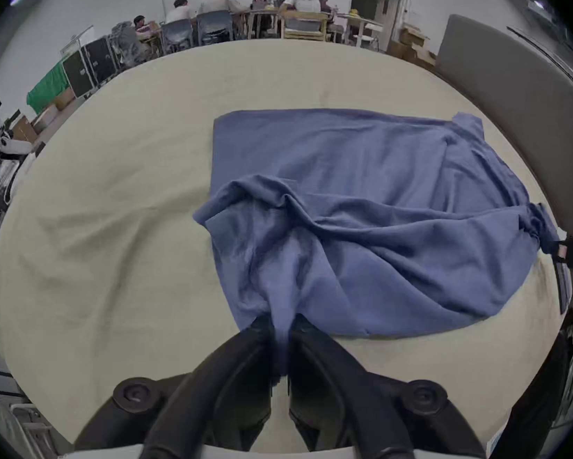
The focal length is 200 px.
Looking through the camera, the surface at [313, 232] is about 7.2 in away.
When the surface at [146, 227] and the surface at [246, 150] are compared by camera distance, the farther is the surface at [246, 150].
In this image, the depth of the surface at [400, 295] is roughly 6.2 in.
